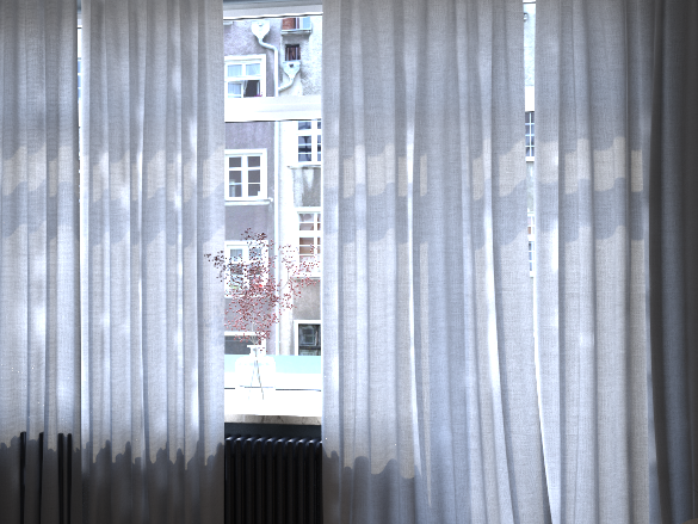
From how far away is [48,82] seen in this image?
4709 mm

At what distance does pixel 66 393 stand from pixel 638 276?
2534 mm

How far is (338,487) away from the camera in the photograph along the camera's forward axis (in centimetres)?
442

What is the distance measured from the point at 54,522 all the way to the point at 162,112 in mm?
1859

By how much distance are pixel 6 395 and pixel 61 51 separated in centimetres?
155

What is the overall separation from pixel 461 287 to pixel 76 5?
2096 mm

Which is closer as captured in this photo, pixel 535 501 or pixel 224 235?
pixel 535 501

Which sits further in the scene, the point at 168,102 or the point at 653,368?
the point at 168,102

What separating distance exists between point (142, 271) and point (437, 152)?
4.49ft

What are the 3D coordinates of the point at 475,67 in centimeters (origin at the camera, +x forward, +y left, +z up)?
(423, -51, 78)

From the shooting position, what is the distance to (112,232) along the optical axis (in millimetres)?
4624

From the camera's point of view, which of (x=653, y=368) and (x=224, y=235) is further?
(x=224, y=235)

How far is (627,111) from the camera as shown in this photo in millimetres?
4114

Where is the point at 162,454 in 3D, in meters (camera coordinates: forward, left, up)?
(4.61, 0.80, -0.83)

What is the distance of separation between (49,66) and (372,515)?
2400 mm

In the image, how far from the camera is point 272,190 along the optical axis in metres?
4.89

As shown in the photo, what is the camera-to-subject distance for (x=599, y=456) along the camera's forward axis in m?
4.13

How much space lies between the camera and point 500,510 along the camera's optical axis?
4.23 meters

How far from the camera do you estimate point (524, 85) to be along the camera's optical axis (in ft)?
13.9

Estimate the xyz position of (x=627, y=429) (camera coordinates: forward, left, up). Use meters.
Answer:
(4.14, -1.09, -0.66)

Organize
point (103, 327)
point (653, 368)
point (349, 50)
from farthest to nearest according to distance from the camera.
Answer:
point (103, 327) → point (349, 50) → point (653, 368)

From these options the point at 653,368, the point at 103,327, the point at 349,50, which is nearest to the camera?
the point at 653,368

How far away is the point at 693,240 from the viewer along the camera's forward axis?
4.04 metres
